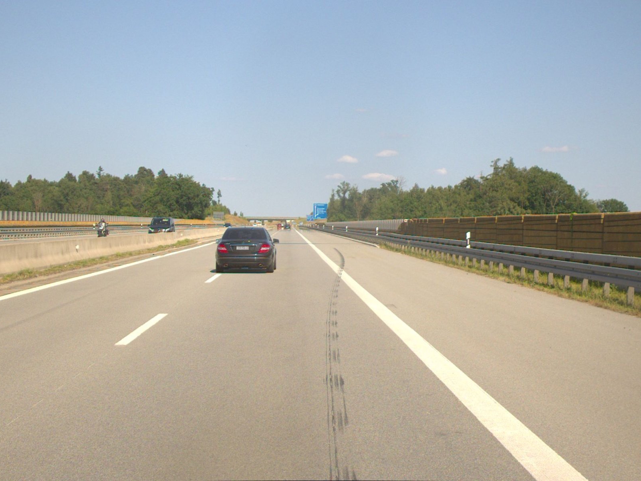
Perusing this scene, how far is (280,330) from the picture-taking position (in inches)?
758

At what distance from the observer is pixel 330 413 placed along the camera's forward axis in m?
11.0

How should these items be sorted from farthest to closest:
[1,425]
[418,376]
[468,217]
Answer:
[468,217] → [418,376] → [1,425]

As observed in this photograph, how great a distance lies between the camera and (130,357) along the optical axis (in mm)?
15182

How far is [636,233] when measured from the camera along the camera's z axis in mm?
32667

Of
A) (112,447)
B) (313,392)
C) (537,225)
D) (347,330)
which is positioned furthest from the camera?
(537,225)

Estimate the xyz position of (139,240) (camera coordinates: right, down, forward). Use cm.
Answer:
(-847, -1, 6417)

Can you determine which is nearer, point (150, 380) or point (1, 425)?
point (1, 425)

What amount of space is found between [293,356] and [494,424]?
212 inches

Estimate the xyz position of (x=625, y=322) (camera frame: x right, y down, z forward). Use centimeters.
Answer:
(476, 127, 2144)

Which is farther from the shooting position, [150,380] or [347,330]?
[347,330]

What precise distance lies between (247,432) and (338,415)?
1182 mm

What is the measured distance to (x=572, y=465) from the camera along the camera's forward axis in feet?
28.6

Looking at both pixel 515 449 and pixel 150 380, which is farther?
pixel 150 380

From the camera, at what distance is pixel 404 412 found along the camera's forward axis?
438 inches

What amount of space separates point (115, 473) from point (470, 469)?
220 centimetres

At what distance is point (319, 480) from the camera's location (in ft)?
26.6

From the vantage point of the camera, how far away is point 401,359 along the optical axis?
15360mm

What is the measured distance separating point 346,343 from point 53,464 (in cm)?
907

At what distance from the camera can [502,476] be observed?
27.2 feet

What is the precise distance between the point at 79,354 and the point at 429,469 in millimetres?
7952

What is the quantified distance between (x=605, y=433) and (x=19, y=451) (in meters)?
4.17

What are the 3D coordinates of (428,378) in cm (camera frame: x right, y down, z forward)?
(106, 135, 1357)
